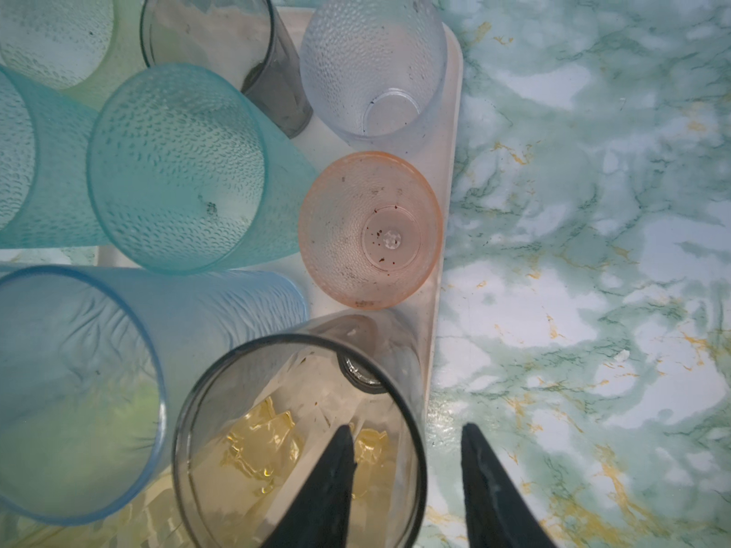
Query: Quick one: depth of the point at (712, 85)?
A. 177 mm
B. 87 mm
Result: A
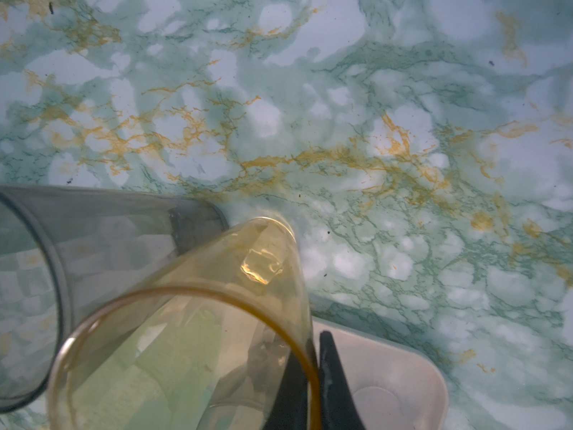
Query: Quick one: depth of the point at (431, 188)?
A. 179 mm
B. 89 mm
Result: A
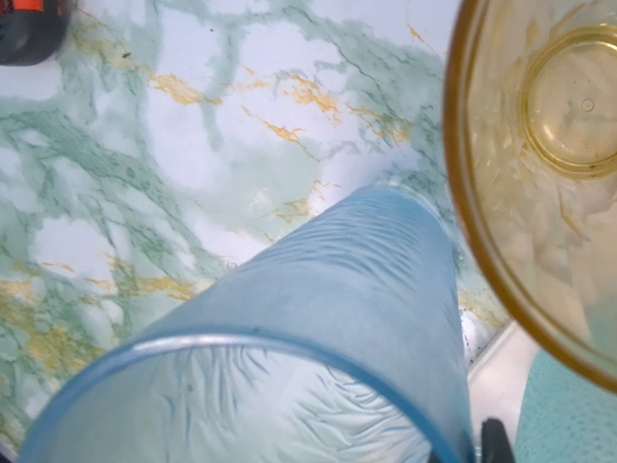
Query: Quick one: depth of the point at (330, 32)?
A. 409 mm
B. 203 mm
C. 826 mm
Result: B
